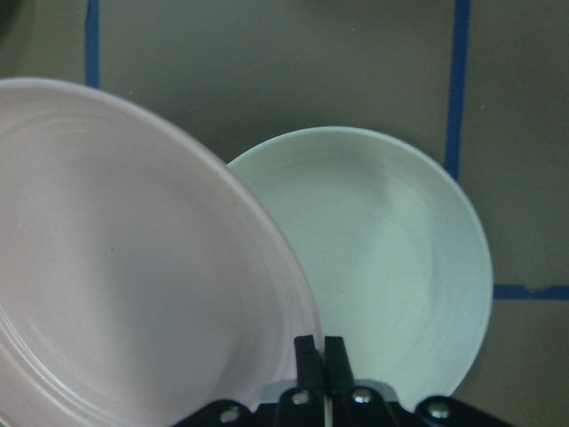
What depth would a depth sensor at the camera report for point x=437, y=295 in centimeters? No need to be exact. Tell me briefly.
I'd estimate 27 centimetres.
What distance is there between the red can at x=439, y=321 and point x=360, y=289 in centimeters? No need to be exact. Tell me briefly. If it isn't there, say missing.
missing
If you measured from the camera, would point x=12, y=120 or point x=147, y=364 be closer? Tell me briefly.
Going with point x=12, y=120.
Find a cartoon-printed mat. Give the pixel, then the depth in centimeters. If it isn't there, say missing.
missing
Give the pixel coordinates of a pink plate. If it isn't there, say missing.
x=124, y=266
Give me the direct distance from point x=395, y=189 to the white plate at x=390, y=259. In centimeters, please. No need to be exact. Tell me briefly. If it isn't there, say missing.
That's roughly 5 centimetres.
